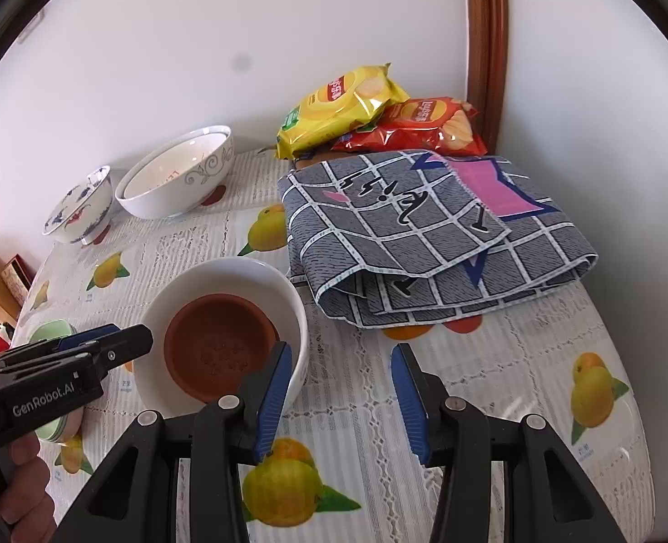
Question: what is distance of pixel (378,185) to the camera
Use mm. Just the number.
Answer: 253

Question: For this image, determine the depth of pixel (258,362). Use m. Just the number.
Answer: 0.165

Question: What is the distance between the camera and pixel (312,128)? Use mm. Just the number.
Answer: 323

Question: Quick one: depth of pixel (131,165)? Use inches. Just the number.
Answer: 16.4

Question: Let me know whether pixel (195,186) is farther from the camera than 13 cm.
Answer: yes

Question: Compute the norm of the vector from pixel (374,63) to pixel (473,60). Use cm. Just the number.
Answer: 18.7

